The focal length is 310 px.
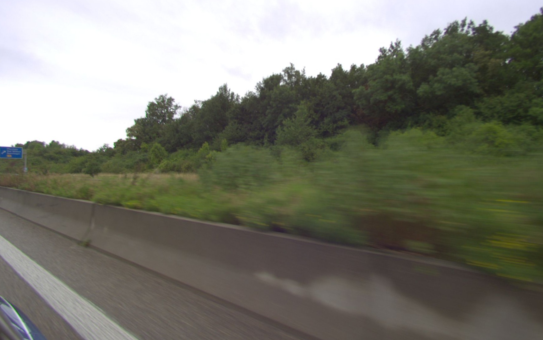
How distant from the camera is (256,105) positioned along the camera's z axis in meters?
55.9

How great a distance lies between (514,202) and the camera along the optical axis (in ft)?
6.82

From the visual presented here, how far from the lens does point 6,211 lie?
1124 cm

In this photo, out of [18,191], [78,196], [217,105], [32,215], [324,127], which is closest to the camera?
[78,196]

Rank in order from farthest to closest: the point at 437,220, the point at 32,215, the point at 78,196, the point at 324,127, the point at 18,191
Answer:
the point at 324,127 > the point at 18,191 > the point at 32,215 > the point at 78,196 > the point at 437,220

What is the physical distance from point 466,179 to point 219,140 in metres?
42.6

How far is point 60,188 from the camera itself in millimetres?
8678

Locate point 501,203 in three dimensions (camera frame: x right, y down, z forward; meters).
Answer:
(1.51, 0.22, 2.07)

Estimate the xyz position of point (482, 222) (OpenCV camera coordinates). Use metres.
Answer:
(1.54, 0.37, 2.31)

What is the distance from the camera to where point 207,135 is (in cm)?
6369

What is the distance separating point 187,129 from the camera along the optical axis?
7151 cm

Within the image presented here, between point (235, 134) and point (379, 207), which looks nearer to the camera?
point (379, 207)

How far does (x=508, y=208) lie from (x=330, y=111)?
45.7 m

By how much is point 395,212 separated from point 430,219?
266mm

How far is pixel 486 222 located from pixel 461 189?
0.28 metres

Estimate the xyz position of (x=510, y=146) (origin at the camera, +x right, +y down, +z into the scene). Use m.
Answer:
(17.65, -1.71, 23.23)

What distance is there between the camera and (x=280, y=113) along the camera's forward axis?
50899 mm

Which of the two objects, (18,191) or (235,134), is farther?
(235,134)

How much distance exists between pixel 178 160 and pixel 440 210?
56.1 m

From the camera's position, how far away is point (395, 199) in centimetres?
249

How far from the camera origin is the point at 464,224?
7.22ft

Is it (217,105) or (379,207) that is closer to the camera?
(379,207)

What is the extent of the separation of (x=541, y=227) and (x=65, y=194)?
9089mm
